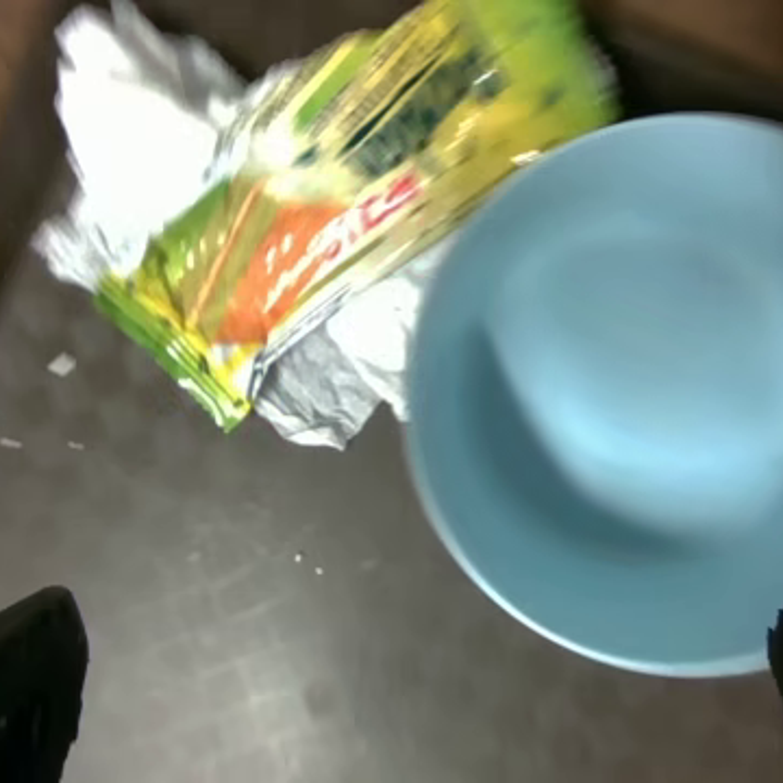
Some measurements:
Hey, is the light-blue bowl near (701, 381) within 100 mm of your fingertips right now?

No.

